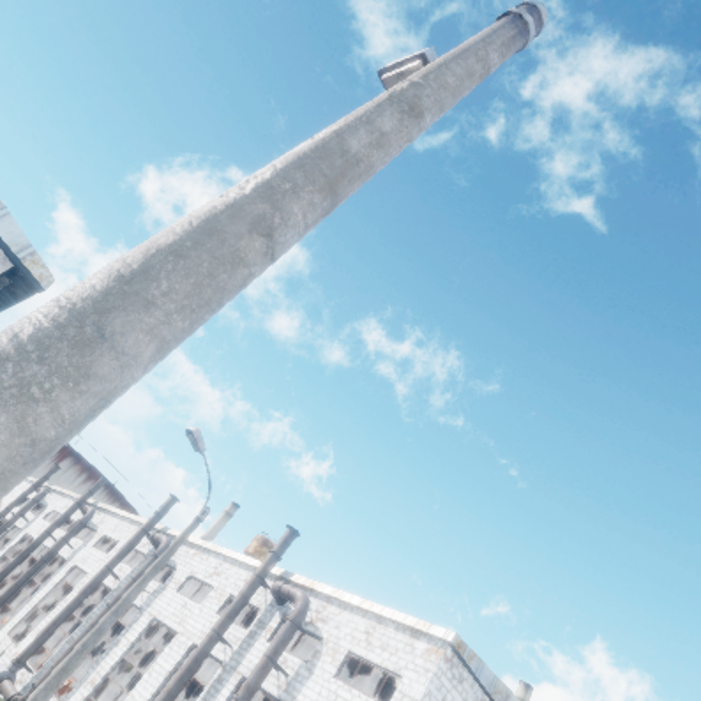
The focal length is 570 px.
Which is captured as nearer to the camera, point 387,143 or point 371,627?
point 387,143

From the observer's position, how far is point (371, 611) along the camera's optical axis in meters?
23.3

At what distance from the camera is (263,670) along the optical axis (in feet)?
74.9

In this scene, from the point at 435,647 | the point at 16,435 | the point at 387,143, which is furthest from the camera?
the point at 435,647

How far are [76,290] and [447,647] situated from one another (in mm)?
21907

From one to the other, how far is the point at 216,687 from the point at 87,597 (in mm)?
16368

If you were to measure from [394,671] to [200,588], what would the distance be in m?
26.5

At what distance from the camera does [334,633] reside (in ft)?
78.2

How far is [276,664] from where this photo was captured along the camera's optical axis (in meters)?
23.2

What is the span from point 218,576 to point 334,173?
32.2 m

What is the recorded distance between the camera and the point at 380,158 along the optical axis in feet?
8.74

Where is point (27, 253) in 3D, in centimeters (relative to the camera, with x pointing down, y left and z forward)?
(-196, 625, 1121)

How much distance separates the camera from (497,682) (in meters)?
21.8

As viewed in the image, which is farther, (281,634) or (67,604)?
(67,604)

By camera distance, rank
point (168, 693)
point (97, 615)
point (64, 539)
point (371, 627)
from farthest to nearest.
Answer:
point (64, 539) > point (97, 615) > point (168, 693) > point (371, 627)

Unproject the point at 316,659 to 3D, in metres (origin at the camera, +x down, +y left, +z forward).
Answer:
(11.95, 1.24, 23.27)

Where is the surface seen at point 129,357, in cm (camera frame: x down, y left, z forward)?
(1, 69, 182)

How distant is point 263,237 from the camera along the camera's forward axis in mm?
2162

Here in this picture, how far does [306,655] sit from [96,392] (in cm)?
4140

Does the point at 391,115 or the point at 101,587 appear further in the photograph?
the point at 101,587

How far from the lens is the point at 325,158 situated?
7.91ft

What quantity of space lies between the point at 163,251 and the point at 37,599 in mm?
46626

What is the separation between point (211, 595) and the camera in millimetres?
30313
